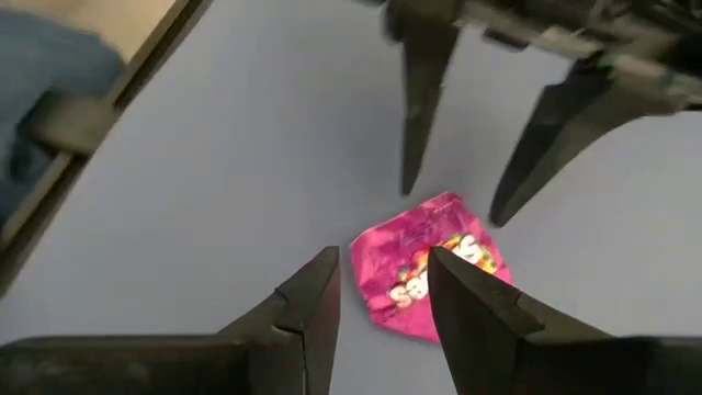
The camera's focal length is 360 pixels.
Measure how far the magenta candy packet is from the gripper's fingertips. Use inches. Round it. Number only. Answer: 3
